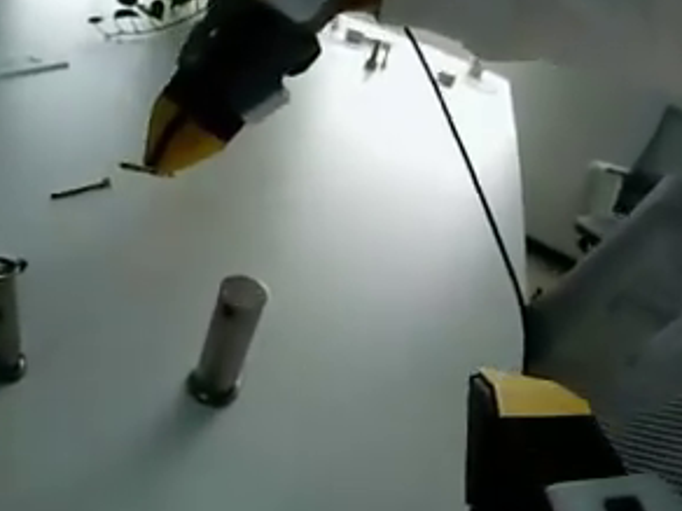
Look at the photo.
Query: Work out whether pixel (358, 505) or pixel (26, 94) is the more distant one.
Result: pixel (26, 94)
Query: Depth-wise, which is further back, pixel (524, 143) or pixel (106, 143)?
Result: pixel (524, 143)
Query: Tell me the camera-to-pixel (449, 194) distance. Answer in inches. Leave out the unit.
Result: 22
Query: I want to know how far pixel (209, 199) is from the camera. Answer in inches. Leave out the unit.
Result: 15
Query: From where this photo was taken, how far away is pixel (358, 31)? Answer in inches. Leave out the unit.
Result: 53
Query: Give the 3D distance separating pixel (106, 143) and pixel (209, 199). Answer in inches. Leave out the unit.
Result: 4
